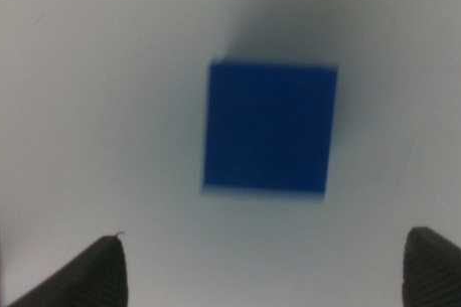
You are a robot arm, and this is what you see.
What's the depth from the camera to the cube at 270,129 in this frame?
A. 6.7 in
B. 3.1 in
A.
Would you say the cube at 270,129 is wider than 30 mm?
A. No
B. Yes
B.
